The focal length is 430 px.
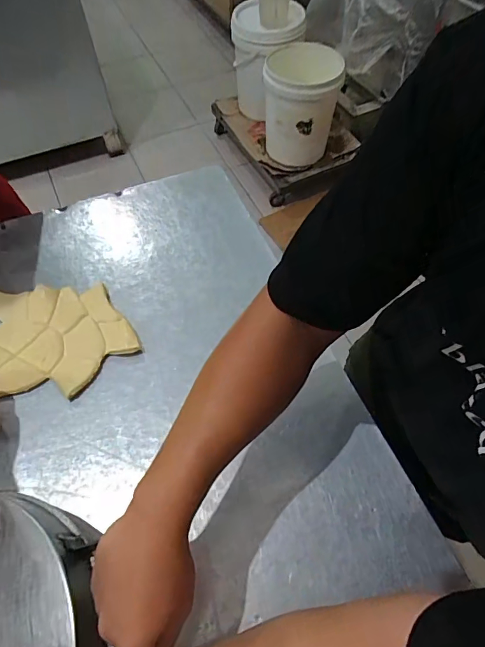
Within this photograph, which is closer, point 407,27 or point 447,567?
point 447,567

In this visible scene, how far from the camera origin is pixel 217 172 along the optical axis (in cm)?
75.7

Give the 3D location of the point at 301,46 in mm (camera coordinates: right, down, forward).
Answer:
(217, -1018, 1573)

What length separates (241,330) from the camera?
362 mm

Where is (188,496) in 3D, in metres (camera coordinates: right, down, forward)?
(-0.042, 0.136, 0.335)

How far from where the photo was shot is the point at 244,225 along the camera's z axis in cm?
68.9

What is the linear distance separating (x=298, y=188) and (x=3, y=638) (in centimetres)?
171.0

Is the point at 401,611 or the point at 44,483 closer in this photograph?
the point at 401,611

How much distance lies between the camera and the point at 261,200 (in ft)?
6.31

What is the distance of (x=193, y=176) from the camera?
0.75 meters

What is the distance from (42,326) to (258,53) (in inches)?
62.20

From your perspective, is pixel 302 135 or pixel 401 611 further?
pixel 302 135

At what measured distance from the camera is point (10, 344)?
0.57m

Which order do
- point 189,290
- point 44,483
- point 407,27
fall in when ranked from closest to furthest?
point 44,483 < point 189,290 < point 407,27

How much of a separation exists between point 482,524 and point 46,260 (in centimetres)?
64.0

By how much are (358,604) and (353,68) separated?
172.1 cm

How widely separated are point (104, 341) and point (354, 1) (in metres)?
1.55

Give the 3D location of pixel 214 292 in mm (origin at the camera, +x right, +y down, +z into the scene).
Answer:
(-40, -45, 618)

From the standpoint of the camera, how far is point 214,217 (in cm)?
70.1

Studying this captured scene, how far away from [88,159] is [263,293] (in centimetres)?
193.8

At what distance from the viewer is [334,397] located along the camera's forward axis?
21.10 inches

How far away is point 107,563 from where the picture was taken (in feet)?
1.09

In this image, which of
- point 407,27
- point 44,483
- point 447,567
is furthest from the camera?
point 407,27
